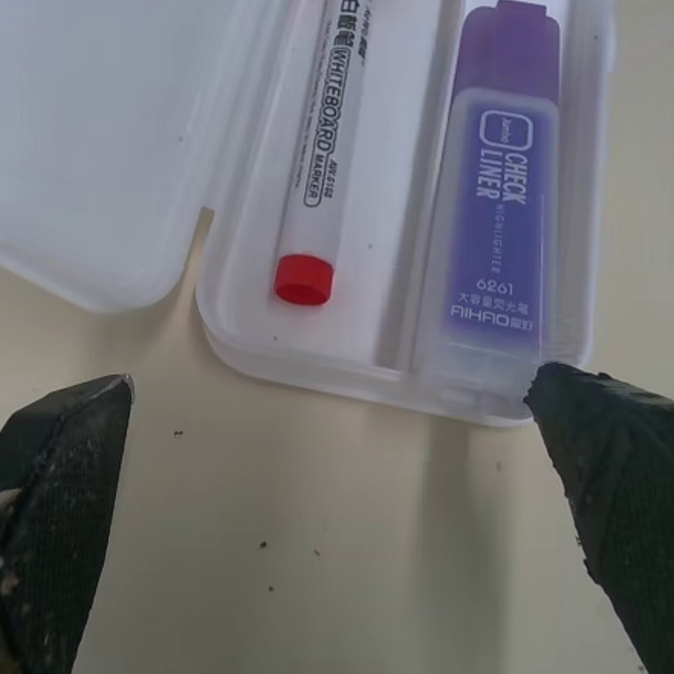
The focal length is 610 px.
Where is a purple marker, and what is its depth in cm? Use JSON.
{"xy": [486, 320], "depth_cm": 12.0}
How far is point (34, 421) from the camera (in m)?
0.076
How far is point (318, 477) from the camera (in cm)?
13.3
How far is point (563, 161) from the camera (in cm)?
14.9
